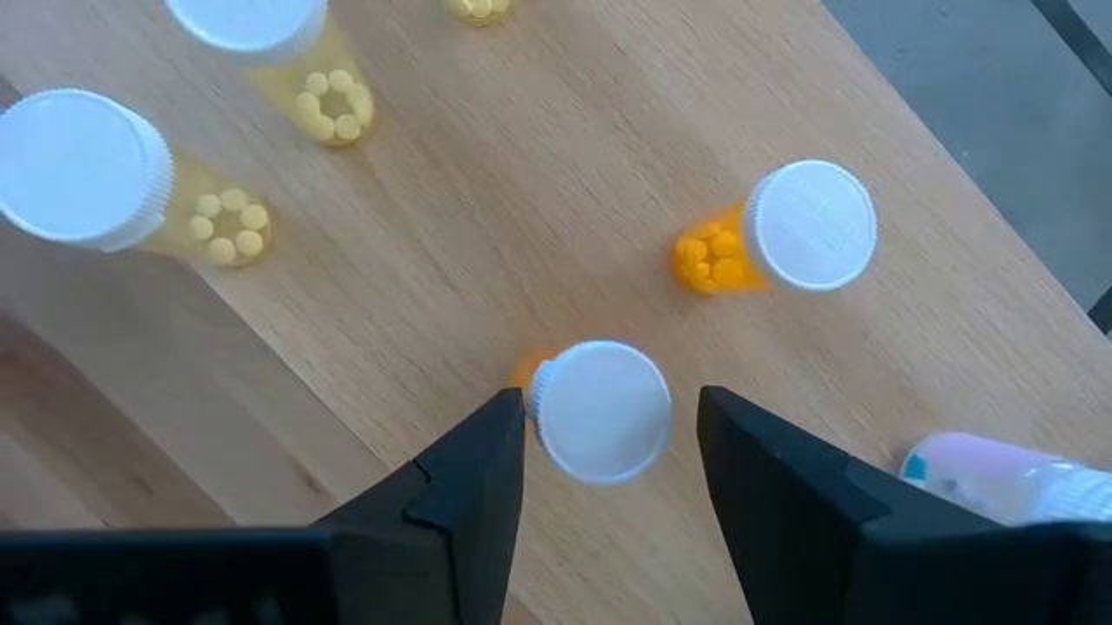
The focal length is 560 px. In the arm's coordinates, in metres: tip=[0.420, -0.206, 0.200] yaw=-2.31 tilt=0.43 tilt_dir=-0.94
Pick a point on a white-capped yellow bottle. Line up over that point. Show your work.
White-capped yellow bottle: at (280, 35)
Where the gripper would land: (621, 408)
Error right in the picture ≈ -0.063 m
Error up in the picture ≈ 0.067 m
Picture right, in the arm's axes = (cos(yaw), sin(yaw)) = (cos(-2.31), sin(-2.31)) = (-0.674, -0.739)
Picture up, in the arm's axes = (-sin(yaw), cos(yaw)) = (0.739, -0.674)
Move = error right · picture right + error up · picture up = -0.063 · (-0.674, -0.739) + 0.067 · (0.739, -0.674) = (0.092, 0.001) m
Target = tip + move = (0.420, -0.206) + (0.092, 0.001) = (0.512, -0.205) m
Distance to move = √(0.092² + 0.001²) = 0.092 m
Lined up before the move (within 0.02 m)? 0.092 ≥ 0.02, so no
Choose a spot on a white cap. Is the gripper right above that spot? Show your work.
White cap: at (87, 162)
Where the gripper would land: (621, 408)
Error right in the picture ≈ -0.094 m
Error up in the picture ≈ 0.043 m
Picture right, in the arm's axes = (cos(yaw), sin(yaw)) = (cos(-2.31), sin(-2.31)) = (-0.674, -0.739)
Picture up, in the arm's axes = (-sin(yaw), cos(yaw)) = (0.739, -0.674)
Move = error right · picture right + error up · picture up = -0.094 · (-0.674, -0.739) + 0.043 · (0.739, -0.674) = (0.095, 0.040) m
Target = tip + move = (0.420, -0.206) + (0.095, 0.040) = (0.515, -0.166) m
Distance to move = √(0.095² + 0.040²) = 0.103 m
Lined up (within 0.02 m)? 0.103 ≥ 0.02, so no
